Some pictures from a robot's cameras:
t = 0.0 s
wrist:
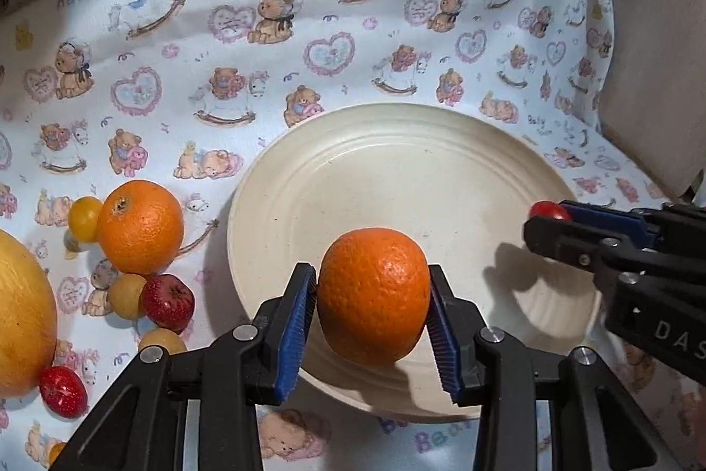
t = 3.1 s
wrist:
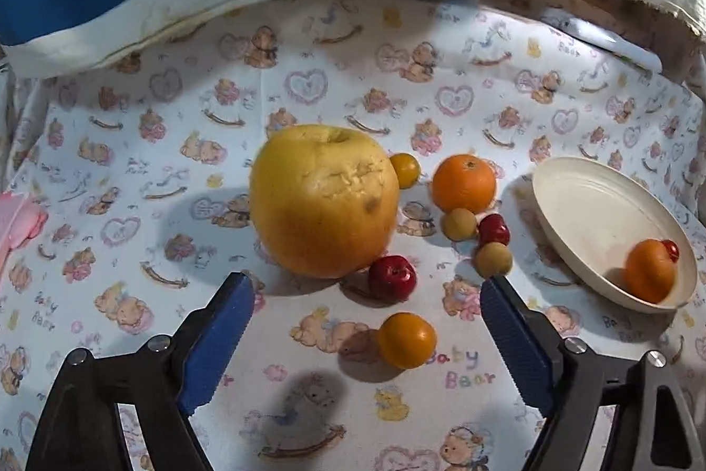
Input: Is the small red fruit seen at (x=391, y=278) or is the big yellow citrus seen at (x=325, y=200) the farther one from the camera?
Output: small red fruit
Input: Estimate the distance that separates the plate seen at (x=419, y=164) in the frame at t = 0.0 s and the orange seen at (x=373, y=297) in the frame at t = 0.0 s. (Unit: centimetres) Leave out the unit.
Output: 13
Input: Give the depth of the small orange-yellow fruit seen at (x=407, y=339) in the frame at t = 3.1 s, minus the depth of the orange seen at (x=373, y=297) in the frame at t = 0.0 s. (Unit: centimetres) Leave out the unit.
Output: 4
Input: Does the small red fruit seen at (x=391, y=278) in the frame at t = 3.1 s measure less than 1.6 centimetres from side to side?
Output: No
